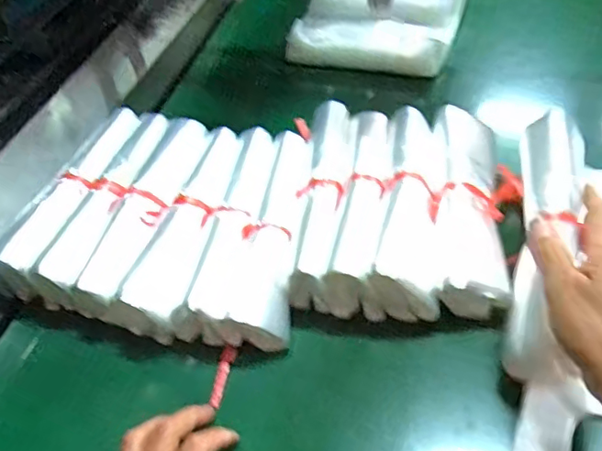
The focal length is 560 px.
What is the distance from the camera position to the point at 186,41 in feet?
2.339

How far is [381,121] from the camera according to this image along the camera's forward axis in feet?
1.796

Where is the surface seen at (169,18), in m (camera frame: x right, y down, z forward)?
(-0.160, -0.252, 0.699)

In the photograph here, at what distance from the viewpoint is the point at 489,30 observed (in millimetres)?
733

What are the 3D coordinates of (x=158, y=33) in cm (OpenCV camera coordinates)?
(-17.0, -23.0, 68.5)

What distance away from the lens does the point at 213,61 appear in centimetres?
74.2

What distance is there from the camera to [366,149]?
1.684ft

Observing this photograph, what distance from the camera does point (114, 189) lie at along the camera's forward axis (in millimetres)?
516

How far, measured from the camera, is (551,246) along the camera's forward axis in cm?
33.9

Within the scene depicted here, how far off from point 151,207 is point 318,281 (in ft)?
0.549

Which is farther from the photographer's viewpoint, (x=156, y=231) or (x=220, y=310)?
(x=156, y=231)

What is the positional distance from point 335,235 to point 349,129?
13.3cm

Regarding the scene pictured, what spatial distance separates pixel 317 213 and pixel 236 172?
0.310ft

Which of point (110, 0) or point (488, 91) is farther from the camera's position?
point (488, 91)

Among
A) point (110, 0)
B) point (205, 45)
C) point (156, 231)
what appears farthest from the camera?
point (205, 45)

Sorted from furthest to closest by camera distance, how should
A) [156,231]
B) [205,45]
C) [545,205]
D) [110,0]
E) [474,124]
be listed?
1. [205,45]
2. [110,0]
3. [474,124]
4. [156,231]
5. [545,205]

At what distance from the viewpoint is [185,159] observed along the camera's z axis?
52.9 centimetres

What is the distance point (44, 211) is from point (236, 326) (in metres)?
0.204

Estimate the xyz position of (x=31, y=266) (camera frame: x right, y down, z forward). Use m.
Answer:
(-0.216, 0.033, 0.464)

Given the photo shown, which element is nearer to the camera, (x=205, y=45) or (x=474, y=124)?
(x=474, y=124)

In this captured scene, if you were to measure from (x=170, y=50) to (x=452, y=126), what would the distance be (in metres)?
0.364

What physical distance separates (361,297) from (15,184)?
1.024 feet

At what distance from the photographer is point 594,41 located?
2.366 feet
